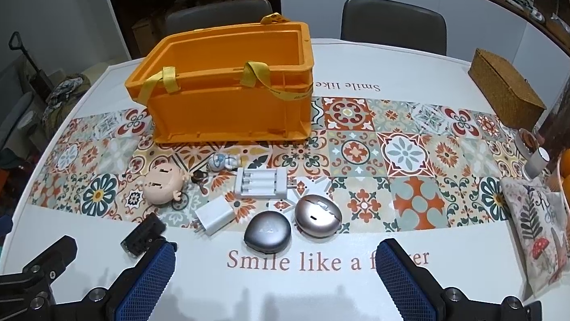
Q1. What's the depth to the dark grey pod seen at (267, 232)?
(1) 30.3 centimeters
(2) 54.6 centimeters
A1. (1)

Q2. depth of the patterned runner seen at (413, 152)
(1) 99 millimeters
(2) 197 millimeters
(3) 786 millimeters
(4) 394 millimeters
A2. (4)

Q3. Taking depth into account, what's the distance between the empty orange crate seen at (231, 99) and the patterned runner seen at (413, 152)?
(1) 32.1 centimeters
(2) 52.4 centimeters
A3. (1)

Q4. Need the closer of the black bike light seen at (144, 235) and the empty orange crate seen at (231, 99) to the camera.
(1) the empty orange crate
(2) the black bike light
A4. (2)

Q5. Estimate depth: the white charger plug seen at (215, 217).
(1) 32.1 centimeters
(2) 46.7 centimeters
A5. (1)

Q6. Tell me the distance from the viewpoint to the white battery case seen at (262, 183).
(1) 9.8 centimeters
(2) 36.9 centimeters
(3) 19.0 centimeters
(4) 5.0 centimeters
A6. (2)

